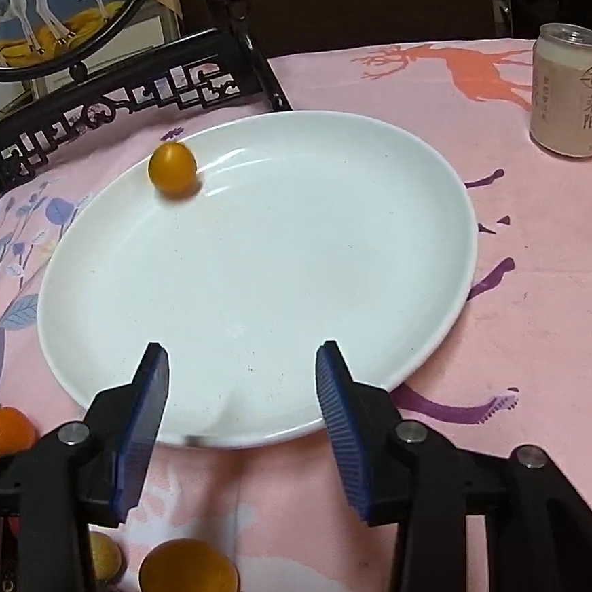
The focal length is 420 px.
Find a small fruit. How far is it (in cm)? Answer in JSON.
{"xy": [173, 170], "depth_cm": 30.1}
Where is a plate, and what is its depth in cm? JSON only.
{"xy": [387, 226], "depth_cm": 23.7}
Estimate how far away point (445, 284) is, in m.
0.177
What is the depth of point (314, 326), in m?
0.204
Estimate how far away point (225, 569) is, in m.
0.117
